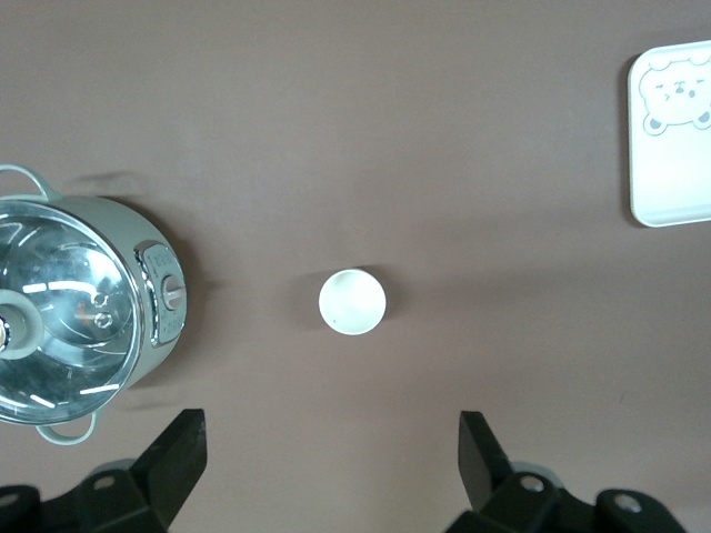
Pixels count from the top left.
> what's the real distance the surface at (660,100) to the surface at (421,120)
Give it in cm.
30.5
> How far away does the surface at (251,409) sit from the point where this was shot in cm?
60.8
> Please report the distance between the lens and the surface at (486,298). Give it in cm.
58.5
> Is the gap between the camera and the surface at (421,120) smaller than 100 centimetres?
Yes
